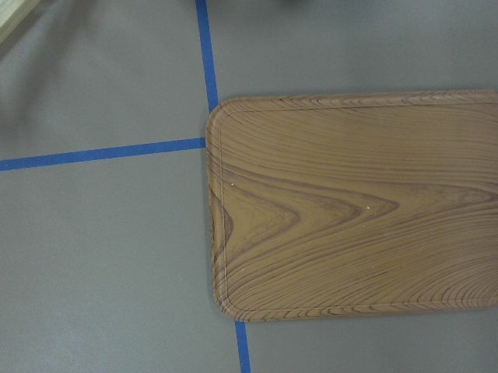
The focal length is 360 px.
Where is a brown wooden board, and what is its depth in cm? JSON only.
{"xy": [353, 202], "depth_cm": 34.6}
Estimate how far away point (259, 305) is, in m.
0.351
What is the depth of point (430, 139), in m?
0.344
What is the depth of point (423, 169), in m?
0.346
